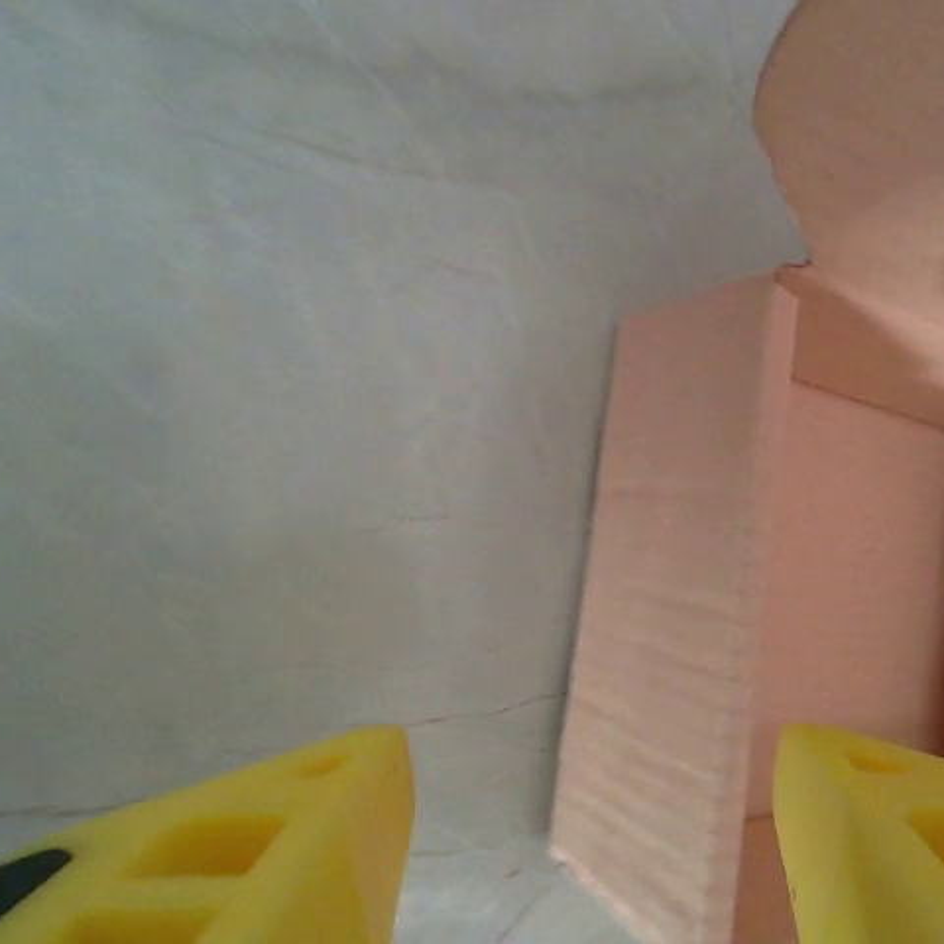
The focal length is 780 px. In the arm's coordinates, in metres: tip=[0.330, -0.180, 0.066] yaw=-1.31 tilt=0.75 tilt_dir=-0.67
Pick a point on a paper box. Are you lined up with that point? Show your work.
Paper box: at (884, 510)
Going straight down, the gripper lands at: (427, 677)
Error right in the picture ≈ 0.125 m
Error up in the picture ≈ 0.022 m
Picture right, in the arm's axes = (cos(yaw), sin(yaw)) = (cos(-1.31), sin(-1.31)) = (0.258, -0.966)
Picture up, in the arm's axes = (-sin(yaw), cos(yaw)) = (0.966, 0.258)
Move = error right × picture right + error up × picture up = 0.125 × (0.258, -0.966) + 0.022 × (0.966, 0.258) = (0.054, -0.115) m
Goal = tip + move = (0.330, -0.180) + (0.054, -0.115) = (0.384, -0.295) m
Length of the move = √(0.054² + (-0.115)²) = 0.127 m
Lined up (within 0.02 m)? 0.127 ≥ 0.02, so no
